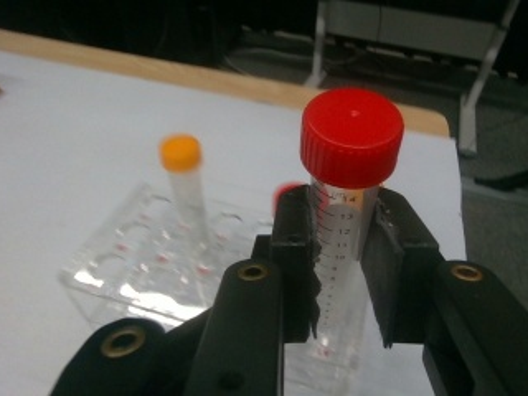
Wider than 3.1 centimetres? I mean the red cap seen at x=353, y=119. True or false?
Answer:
False.
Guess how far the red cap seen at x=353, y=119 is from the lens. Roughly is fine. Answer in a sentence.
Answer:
The camera sees the red cap seen at x=353, y=119 at a depth of 7 centimetres.
